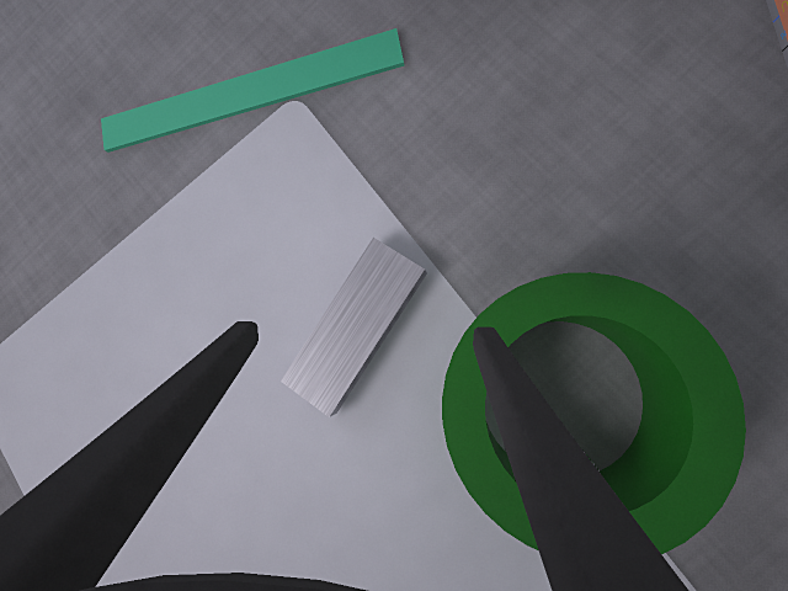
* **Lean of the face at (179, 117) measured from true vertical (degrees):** 90°
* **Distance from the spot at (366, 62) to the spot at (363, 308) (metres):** 0.144 metres
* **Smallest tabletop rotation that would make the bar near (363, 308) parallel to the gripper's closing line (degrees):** 58°
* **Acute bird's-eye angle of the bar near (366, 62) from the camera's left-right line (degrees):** 11°
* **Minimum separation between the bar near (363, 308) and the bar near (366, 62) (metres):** 0.099 metres
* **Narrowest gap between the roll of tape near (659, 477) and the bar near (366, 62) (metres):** 0.146 metres
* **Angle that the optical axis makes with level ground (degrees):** 78°
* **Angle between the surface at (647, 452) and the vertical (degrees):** 0°
